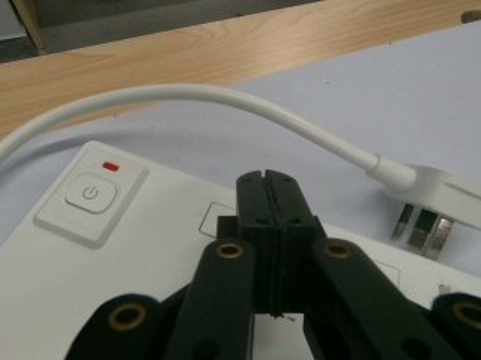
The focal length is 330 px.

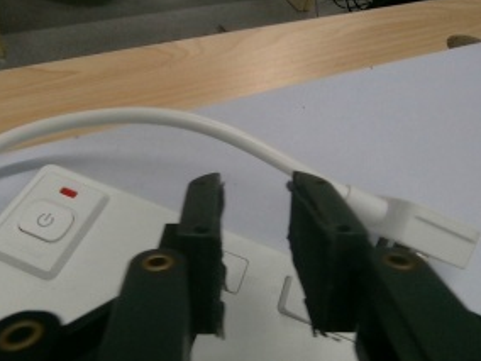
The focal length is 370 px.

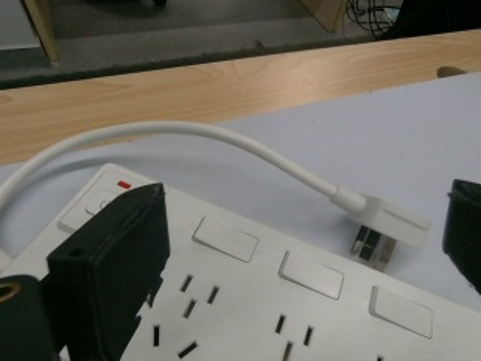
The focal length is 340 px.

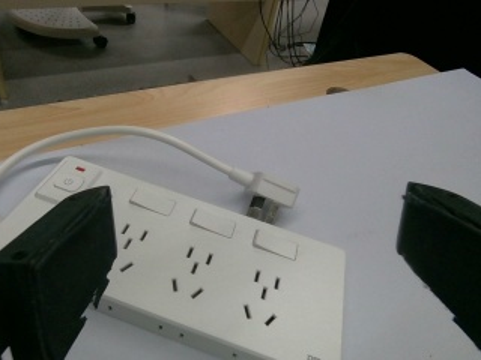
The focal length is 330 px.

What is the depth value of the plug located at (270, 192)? Measured from the camera, the plug located at (270, 192) is 24.1 cm away.
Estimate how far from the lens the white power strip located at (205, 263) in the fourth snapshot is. The z-distance from the camera to the white power strip located at (205, 263) in the fourth snapshot is 20.0 cm.
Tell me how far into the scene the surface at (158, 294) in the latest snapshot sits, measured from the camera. Seen from the camera, the surface at (158, 294) in the latest snapshot lies at a depth of 18.2 cm.
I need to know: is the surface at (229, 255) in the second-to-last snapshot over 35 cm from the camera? No.
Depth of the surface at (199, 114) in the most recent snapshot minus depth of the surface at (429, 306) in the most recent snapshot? Taking the surface at (429, 306) in the most recent snapshot as the reference, the surface at (199, 114) in the most recent snapshot is farther away by 13.5 cm.
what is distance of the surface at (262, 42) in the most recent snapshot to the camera The z-distance from the camera to the surface at (262, 42) in the most recent snapshot is 162.1 cm.
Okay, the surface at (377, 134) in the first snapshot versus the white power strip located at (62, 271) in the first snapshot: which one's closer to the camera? Between the surface at (377, 134) in the first snapshot and the white power strip located at (62, 271) in the first snapshot, the one closer to the camera is the white power strip located at (62, 271) in the first snapshot.
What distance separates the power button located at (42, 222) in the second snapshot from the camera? The camera sees the power button located at (42, 222) in the second snapshot at a depth of 12.8 cm.
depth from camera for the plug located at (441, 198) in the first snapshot Measured from the camera, the plug located at (441, 198) in the first snapshot is 12.9 cm away.
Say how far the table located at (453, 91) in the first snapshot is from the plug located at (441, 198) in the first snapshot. The 3D distance between the table located at (453, 91) in the first snapshot and the plug located at (441, 198) in the first snapshot comes to 12.7 cm.
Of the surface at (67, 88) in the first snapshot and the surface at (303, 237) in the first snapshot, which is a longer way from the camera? In terms of distance to the camera, between the surface at (67, 88) in the first snapshot and the surface at (303, 237) in the first snapshot the larger belongs to the surface at (67, 88) in the first snapshot.
